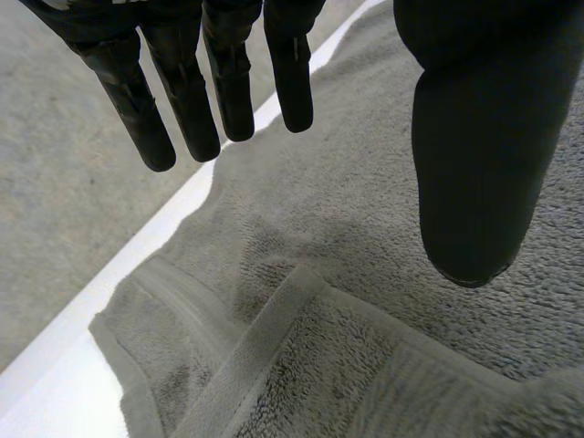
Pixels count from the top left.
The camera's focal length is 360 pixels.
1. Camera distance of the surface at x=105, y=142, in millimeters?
It's roughly 532 millimeters from the lens.
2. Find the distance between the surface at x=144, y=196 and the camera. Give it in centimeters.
It's roughly 57.2 centimeters from the lens.
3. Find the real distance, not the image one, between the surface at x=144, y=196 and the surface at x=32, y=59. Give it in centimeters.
I get 23.0 centimeters.
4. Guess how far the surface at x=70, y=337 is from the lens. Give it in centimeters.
It's about 41.6 centimeters away.
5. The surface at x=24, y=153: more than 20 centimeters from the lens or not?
Yes
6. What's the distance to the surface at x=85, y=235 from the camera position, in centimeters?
Roughly 53.3 centimeters.
